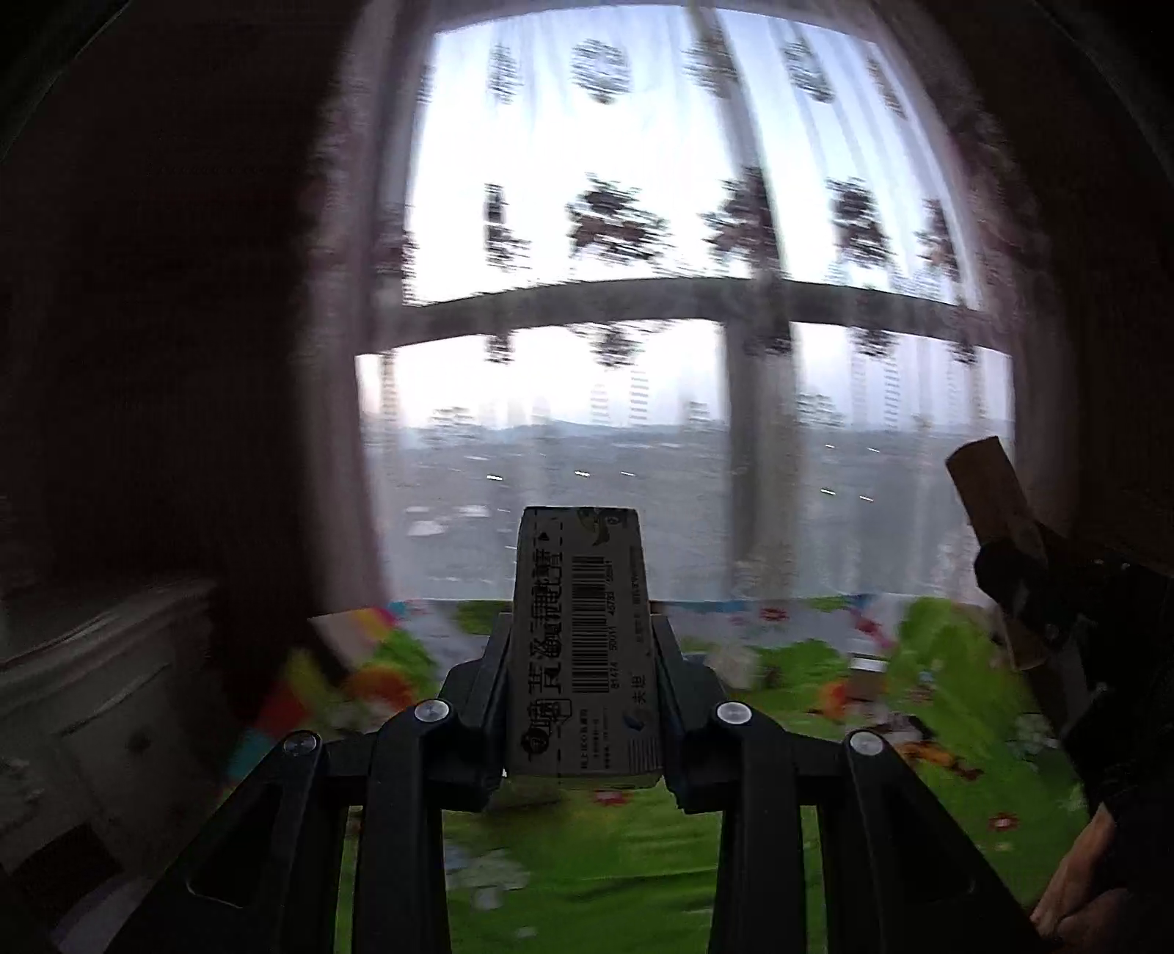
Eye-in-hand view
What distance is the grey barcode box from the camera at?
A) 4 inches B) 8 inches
A
